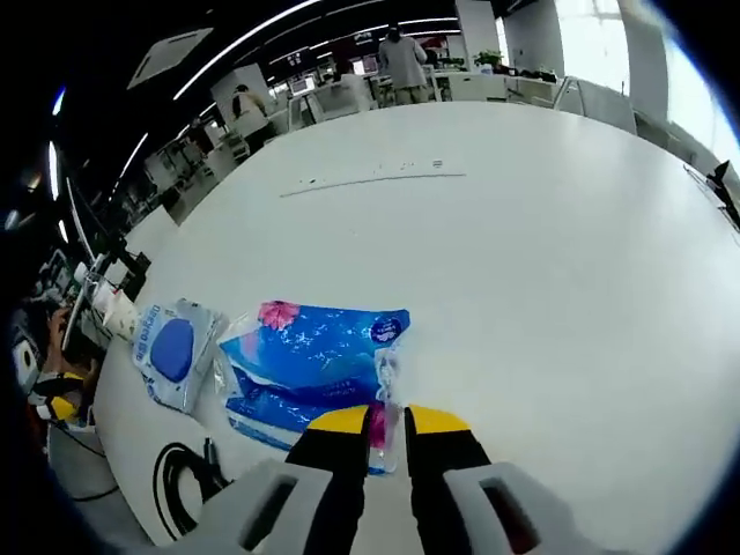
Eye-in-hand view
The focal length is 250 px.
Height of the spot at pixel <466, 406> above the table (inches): 0.0
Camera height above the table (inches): 5.9
